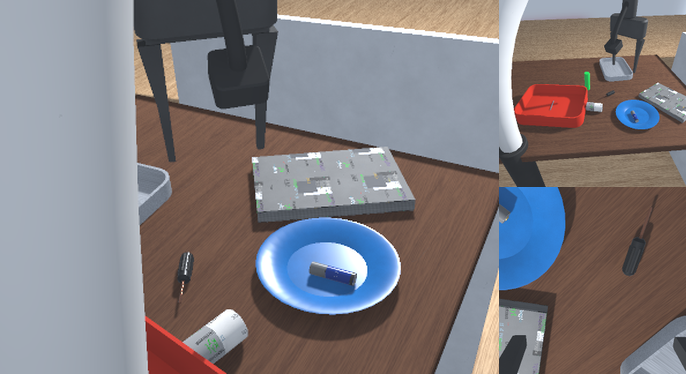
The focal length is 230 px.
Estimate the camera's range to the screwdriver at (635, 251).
25 cm
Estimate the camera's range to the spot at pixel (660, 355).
33 cm
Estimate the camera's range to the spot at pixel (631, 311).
30 cm
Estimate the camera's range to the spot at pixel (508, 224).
24 cm
